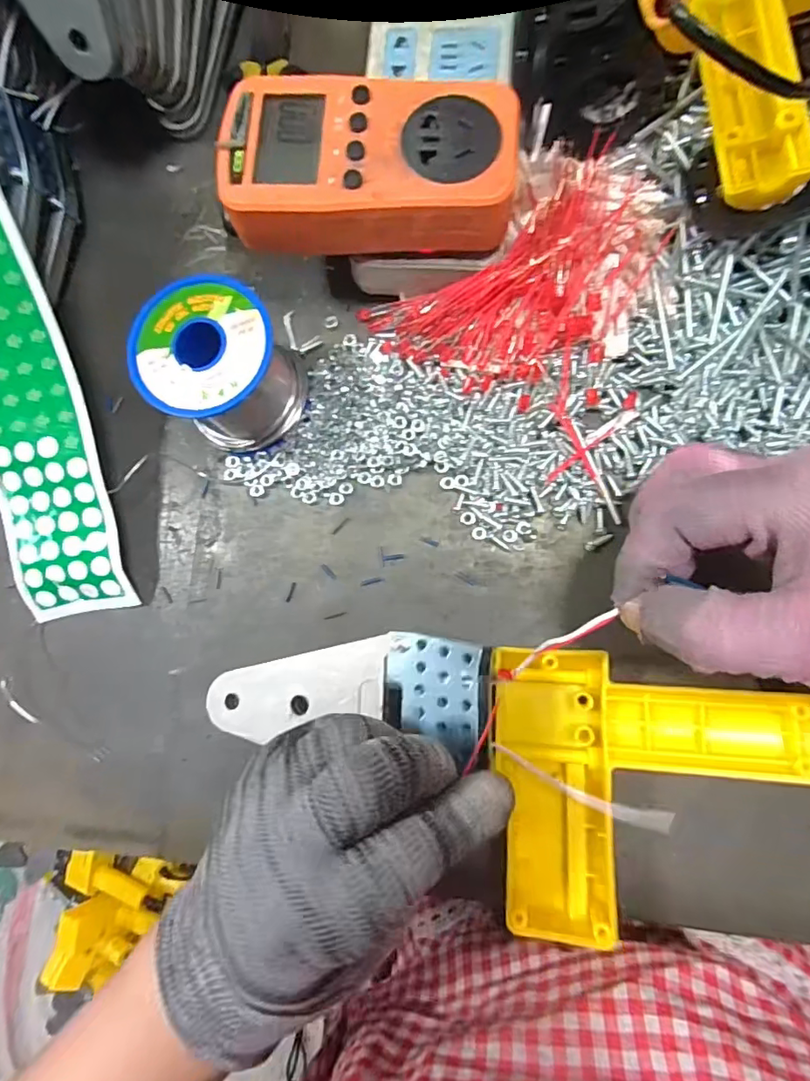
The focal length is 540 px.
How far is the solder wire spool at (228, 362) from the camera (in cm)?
26.9
